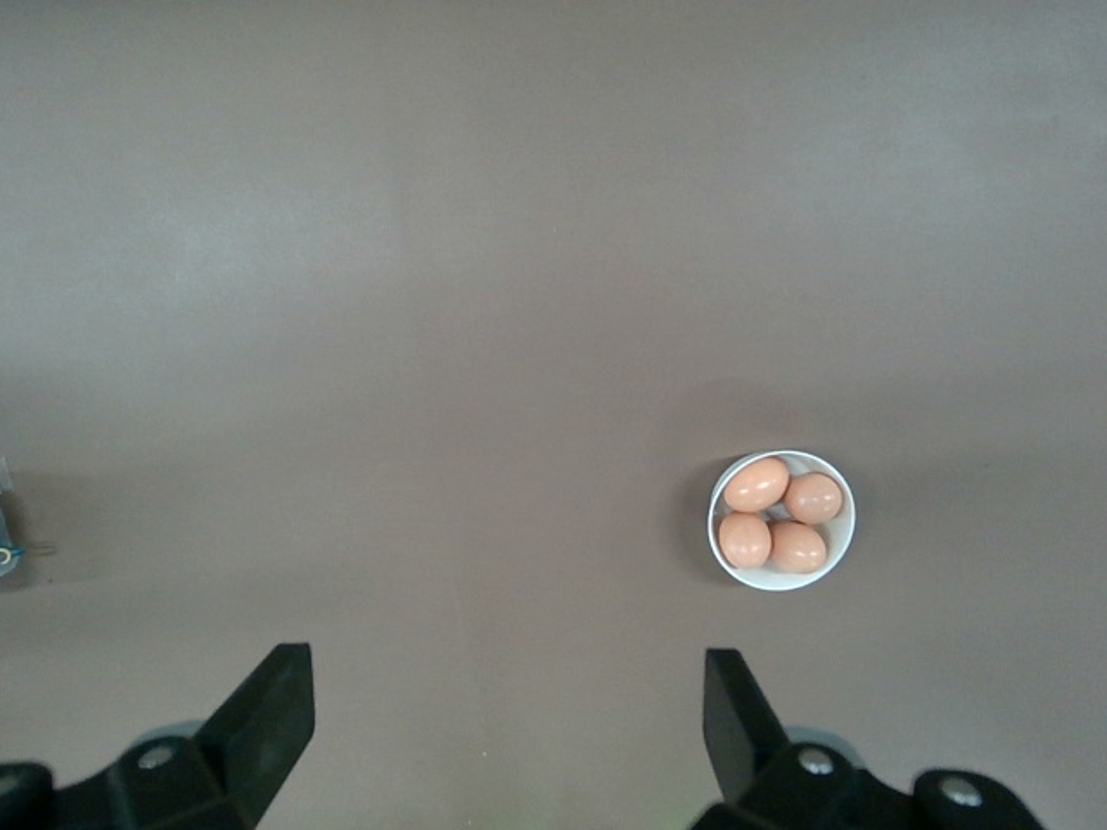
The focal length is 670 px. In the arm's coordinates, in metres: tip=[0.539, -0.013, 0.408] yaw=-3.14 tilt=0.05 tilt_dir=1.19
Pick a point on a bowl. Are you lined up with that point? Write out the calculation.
Bowl: at (836, 531)
Where the gripper would land: (549, 408)
Gap right in the picture ≈ 0.232 m
Gap up in the picture ≈ -0.096 m
Picture right, in the arm's axes = (cos(yaw), sin(yaw)) = (cos(-3.14), sin(-3.14)) = (-1.000, -0.002)
Picture up, in the arm's axes = (-sin(yaw), cos(yaw)) = (0.002, -1.000)
Move = gap right × picture right + gap up × picture up = 0.232 × (-1.000, -0.002) + (-0.096) × (0.002, -1.000) = (-0.232, 0.096) m
New position = tip + move = (0.539, -0.013) + (-0.232, 0.096) = (0.307, 0.083) m
Length of the move = √((-0.232)² + 0.096²) = 0.251 m
Lined up (within 0.02 m)? 0.251 ≥ 0.02, so no
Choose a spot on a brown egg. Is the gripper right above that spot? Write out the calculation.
Brown egg: at (758, 485)
Where the gripper would land: (549, 408)
Gap right in the picture ≈ 0.168 m
Gap up in the picture ≈ -0.057 m
Picture right, in the arm's axes = (cos(yaw), sin(yaw)) = (cos(-3.14), sin(-3.14)) = (-1.000, -0.002)
Picture up, in the arm's axes = (-sin(yaw), cos(yaw)) = (0.002, -1.000)
Move = gap right × picture right + gap up × picture up = 0.168 × (-1.000, -0.002) + (-0.057) × (0.002, -1.000) = (-0.168, 0.057) m
New position = tip + move = (0.539, -0.013) + (-0.168, 0.057) = (0.371, 0.044) m
Length of the move = √((-0.168)² + 0.057²) = 0.177 m
Lined up (within 0.02 m)? 0.177 ≥ 0.02, so no
